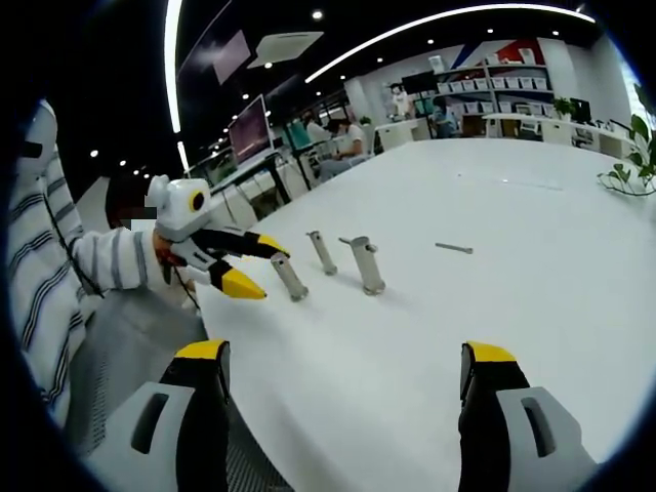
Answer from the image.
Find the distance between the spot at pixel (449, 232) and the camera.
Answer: 28.3cm.
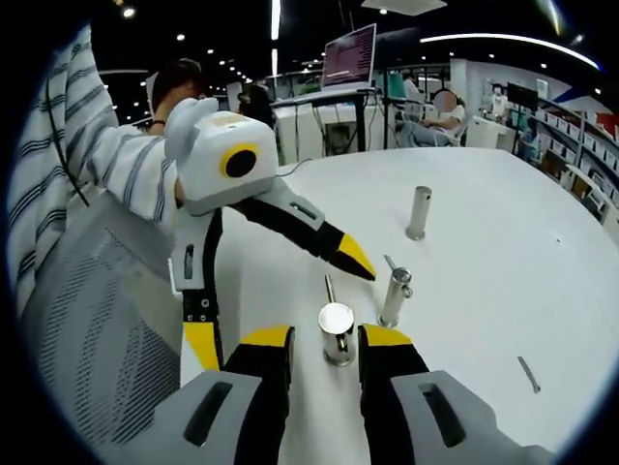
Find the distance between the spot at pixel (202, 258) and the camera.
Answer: 12.2cm.
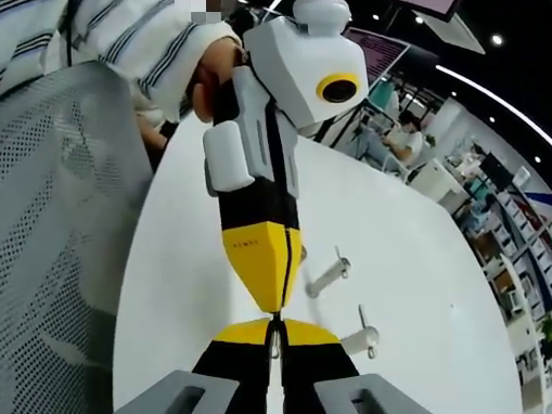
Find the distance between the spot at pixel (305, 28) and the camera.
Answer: 10.6cm.
